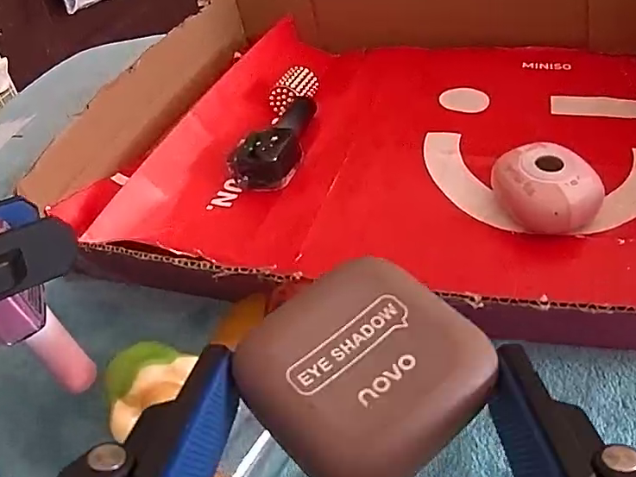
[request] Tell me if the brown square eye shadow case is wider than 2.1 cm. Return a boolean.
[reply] True
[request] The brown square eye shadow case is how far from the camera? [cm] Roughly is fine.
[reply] 10
